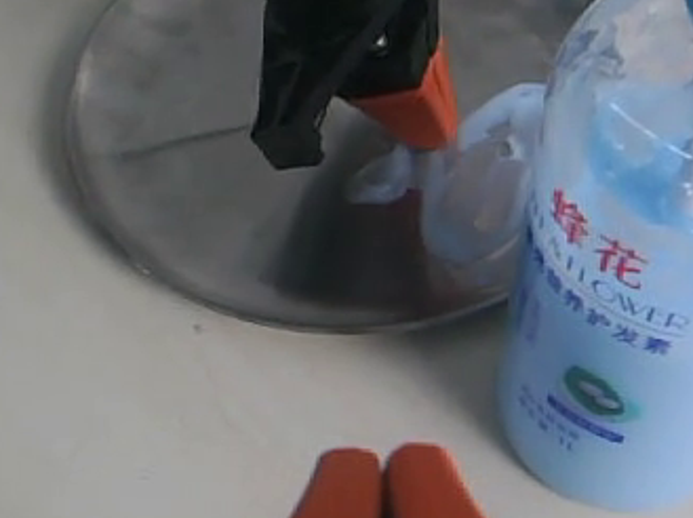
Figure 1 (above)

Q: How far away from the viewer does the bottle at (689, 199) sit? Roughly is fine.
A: 23 cm.
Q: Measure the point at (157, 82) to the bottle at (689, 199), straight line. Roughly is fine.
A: 31 cm.
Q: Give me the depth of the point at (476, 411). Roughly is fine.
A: 39 cm.
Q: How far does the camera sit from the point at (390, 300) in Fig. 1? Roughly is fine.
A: 41 cm.
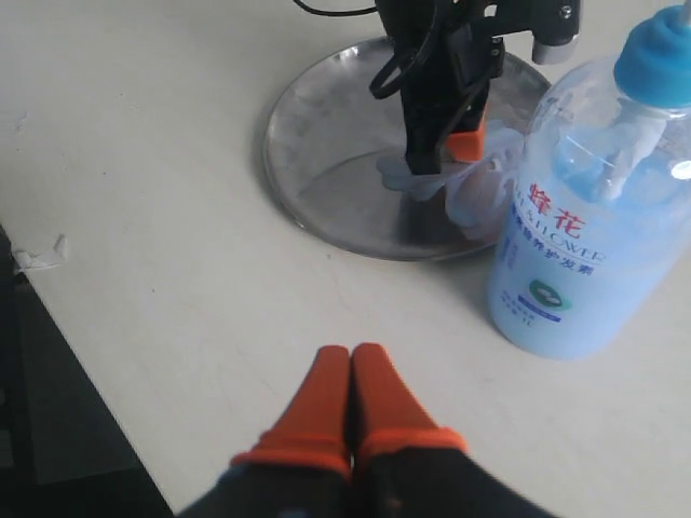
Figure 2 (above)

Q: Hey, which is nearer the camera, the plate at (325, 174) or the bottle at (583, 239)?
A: The bottle.
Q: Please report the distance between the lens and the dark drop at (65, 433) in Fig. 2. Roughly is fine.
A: 36 cm.
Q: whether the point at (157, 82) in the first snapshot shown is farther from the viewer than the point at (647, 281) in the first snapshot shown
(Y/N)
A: Y.
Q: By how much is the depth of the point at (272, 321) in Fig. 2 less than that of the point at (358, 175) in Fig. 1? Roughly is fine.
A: 6 cm.
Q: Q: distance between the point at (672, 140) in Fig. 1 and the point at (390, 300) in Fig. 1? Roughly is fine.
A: 19 cm.
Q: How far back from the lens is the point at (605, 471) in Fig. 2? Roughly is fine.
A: 31 cm.
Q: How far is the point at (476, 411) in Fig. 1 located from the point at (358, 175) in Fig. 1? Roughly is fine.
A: 12 cm.
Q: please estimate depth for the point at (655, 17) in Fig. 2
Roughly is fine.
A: 20 cm.
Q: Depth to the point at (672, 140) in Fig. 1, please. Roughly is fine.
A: 23 cm.
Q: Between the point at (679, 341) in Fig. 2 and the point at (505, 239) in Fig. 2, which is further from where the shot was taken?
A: The point at (679, 341) in Fig. 2.
